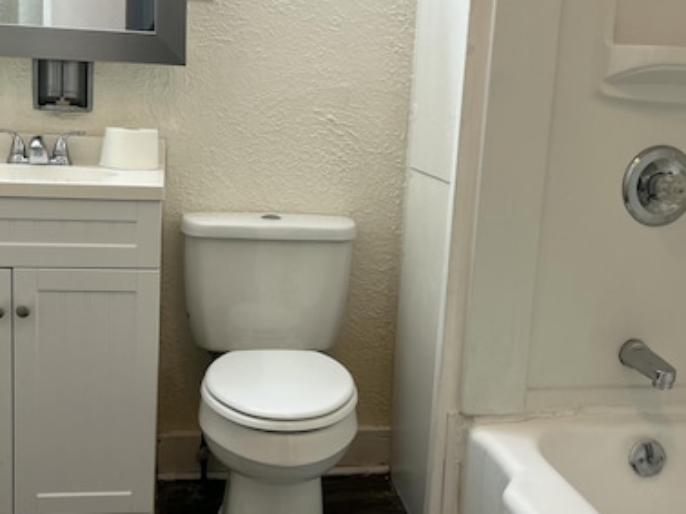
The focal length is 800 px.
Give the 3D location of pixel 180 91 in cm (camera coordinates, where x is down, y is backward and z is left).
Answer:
(-42, -199, 41)

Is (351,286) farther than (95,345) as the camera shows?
Yes

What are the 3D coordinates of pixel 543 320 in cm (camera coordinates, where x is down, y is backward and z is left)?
(13, -169, -42)

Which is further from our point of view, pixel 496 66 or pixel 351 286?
pixel 351 286

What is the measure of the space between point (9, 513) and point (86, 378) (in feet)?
1.08

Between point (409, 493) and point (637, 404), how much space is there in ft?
1.98

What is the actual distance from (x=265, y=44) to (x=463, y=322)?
2.88 ft

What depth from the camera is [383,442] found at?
2.27 metres

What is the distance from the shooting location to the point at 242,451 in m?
1.58

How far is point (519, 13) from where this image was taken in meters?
1.53

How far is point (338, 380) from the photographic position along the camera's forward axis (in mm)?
1719

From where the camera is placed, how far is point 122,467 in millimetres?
1700

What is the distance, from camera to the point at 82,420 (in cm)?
166

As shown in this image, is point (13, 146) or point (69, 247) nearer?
point (69, 247)

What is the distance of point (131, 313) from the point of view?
64.7 inches

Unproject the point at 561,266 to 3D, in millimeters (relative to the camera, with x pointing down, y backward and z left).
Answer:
(18, -1671, -455)

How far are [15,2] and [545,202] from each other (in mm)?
1278

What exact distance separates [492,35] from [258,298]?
816mm

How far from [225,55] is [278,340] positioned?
28.6 inches

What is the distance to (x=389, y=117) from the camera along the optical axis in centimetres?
210

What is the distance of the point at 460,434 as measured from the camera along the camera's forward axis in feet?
5.61
